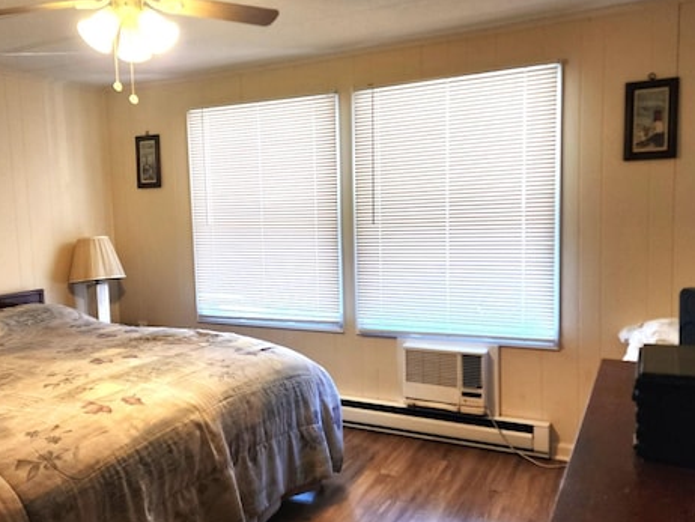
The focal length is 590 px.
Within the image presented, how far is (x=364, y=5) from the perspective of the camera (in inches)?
108

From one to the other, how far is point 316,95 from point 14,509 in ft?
9.31

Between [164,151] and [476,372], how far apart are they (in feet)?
8.51

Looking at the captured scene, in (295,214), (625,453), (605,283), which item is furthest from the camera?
(295,214)

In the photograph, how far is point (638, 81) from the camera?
2.98 metres

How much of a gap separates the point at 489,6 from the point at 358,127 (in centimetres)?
100

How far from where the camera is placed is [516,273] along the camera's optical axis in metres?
3.28

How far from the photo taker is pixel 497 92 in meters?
3.23

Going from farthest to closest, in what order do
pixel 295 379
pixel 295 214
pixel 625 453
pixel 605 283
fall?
pixel 295 214 > pixel 605 283 > pixel 295 379 > pixel 625 453

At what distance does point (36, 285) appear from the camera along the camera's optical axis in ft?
12.3

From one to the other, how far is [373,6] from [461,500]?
92.5 inches

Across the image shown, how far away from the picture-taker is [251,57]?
3.57 meters

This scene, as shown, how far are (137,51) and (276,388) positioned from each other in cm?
142

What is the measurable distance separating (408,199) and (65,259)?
7.89 feet

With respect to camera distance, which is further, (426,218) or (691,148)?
(426,218)

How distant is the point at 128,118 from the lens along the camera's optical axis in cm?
424

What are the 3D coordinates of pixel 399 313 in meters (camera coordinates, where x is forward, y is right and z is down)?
(3.58, 0.30, 0.32)

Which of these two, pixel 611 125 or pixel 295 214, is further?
pixel 295 214

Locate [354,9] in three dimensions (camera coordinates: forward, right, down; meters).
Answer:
(2.79, 0.03, -1.19)

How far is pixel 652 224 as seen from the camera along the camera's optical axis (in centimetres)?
301

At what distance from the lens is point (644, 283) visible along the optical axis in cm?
305

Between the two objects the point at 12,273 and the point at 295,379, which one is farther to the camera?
the point at 12,273

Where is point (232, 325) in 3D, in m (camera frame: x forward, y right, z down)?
(4.07, -0.81, 0.46)
